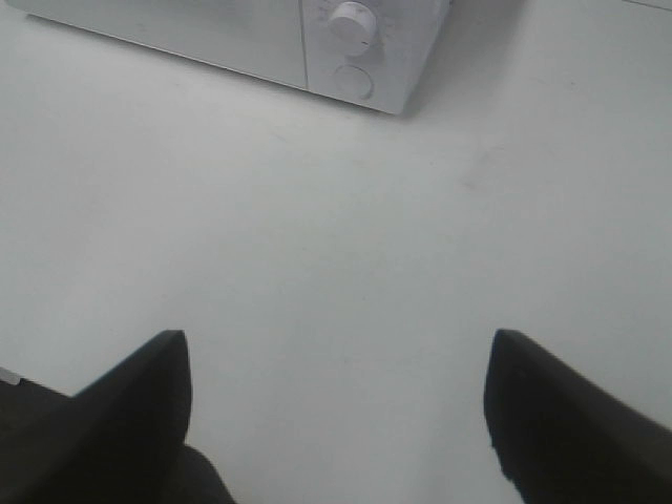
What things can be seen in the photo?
A grey box-shaped appliance with round controls, a pale flat surface, and dark gripper fingers are in view.

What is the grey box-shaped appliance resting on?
A pale, flat surface

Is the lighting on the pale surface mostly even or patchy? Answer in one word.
Even

What's the depth of pixel (533, 297) in this frame?
407mm

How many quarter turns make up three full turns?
12 quarter turns

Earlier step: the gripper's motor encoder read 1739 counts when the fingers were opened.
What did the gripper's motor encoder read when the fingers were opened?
1739 counts

